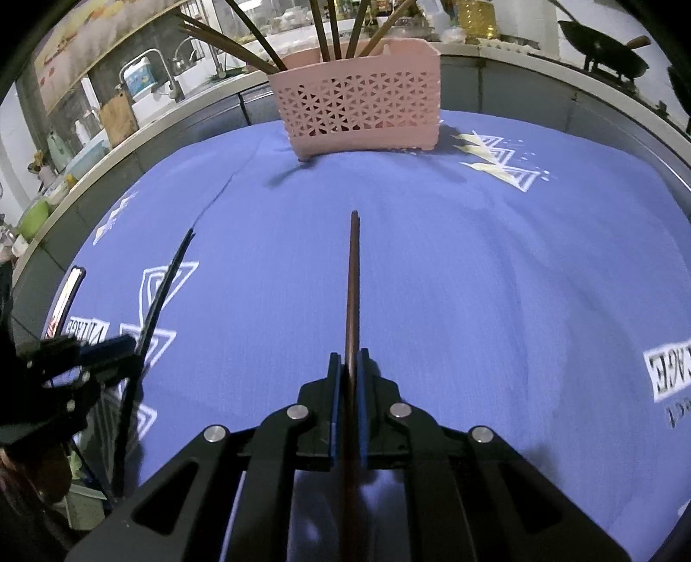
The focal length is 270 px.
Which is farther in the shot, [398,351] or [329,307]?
[329,307]

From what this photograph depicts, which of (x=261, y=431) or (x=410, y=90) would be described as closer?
(x=261, y=431)

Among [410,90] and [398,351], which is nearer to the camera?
[398,351]

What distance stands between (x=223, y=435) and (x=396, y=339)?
9.4 cm

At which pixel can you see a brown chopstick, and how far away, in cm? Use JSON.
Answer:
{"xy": [354, 285], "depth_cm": 15.4}

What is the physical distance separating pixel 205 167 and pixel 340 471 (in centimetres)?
40.6

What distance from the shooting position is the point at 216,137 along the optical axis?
452mm

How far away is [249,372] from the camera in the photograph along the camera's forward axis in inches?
5.40

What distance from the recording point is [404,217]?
179 mm

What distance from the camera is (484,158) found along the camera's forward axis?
212 mm

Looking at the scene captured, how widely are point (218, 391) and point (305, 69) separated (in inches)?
10.32

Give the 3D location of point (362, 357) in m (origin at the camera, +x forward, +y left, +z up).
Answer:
(0.112, -0.007, -0.027)

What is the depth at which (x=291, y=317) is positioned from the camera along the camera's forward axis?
152 mm

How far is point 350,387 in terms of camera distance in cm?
11.2

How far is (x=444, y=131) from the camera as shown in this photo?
266 millimetres

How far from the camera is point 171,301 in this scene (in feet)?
0.588

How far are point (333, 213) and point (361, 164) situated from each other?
0.072 m

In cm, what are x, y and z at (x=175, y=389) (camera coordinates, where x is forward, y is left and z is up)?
(13.9, 11.2, -6.1)
